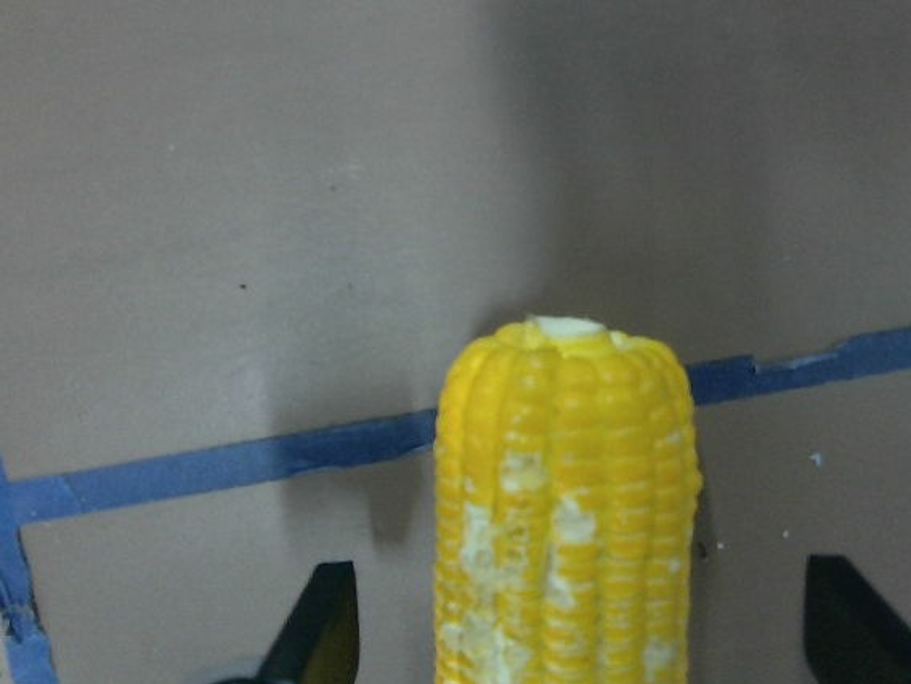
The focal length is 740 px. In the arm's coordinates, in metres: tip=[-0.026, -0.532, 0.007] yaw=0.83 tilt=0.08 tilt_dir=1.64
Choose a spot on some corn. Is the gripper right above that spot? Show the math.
Corn: pixel (568, 480)
Going straight down, the gripper lands at: (575, 578)
Offset right in the image ≈ -0.006 m
Offset up in the image ≈ 0.031 m
Image right, in the arm's axes = (cos(yaw), sin(yaw)) = (cos(0.83), sin(0.83)) = (0.675, 0.738)
Image up, in the arm's axes = (-sin(yaw), cos(yaw)) = (-0.738, 0.675)
Move = offset right × image right + offset up × image up = -0.006 × (0.675, 0.738) + 0.031 × (-0.738, 0.675) = (-0.027, 0.016) m
Goal = tip + move = (-0.026, -0.532) + (-0.027, 0.016) = (-0.053, -0.516) m
Distance to move = √((-0.027)² + 0.016²) = 0.031 m
Lined up (within 0.02 m)? 0.031 ≥ 0.02, so no
